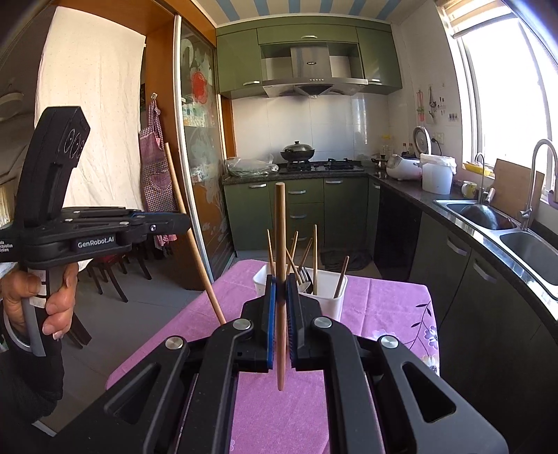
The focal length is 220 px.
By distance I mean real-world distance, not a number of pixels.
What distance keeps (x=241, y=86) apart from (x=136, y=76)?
95.6cm

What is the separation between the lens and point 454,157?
3.535 feet

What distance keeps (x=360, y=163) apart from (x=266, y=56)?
1.50m

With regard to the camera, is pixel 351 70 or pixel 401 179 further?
pixel 351 70

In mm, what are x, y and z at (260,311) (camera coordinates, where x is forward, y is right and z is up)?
(92, -7, -36)

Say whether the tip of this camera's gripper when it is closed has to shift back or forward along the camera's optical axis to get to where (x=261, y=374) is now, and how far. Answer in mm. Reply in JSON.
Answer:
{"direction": "forward", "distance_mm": 190}

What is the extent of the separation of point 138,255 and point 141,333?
860 mm

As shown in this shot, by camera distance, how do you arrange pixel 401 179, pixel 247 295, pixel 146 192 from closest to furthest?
pixel 247 295, pixel 146 192, pixel 401 179

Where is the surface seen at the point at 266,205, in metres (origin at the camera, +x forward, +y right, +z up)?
(1.869, -0.087, 0.214)

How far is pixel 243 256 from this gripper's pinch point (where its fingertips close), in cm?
202.9

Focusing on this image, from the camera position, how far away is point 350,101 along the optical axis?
190.4cm

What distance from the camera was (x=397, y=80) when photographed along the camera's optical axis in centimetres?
141.9

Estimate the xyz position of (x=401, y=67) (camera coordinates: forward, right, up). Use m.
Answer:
(1.333, 1.183, 1.543)

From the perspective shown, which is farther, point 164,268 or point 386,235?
point 164,268

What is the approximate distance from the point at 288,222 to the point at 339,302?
5.403ft

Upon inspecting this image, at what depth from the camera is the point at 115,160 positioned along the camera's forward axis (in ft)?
3.03

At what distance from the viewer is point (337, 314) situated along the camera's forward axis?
0.29 m

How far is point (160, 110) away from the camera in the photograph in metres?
1.11

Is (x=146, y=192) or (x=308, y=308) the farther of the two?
(x=146, y=192)

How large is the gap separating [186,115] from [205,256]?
3.244ft

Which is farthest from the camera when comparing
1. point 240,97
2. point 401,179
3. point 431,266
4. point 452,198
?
point 240,97

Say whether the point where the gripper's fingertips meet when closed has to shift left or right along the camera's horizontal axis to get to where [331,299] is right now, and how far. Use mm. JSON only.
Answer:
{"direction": "right", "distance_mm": 73}

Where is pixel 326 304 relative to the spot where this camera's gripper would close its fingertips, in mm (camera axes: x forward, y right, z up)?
(154, 68, -67)

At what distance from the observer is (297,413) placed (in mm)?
242

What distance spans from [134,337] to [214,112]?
1948 millimetres

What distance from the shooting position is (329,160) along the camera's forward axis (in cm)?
199.8

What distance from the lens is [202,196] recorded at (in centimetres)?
148.5
